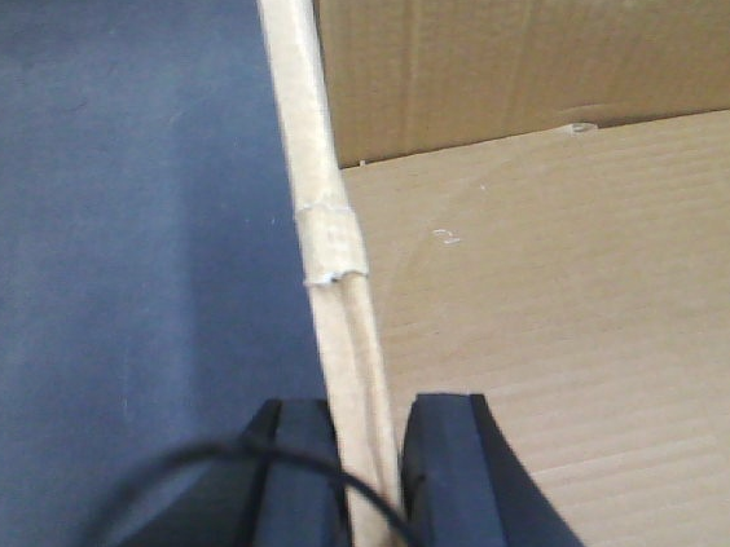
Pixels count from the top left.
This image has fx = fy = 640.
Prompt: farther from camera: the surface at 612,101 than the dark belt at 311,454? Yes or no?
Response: yes

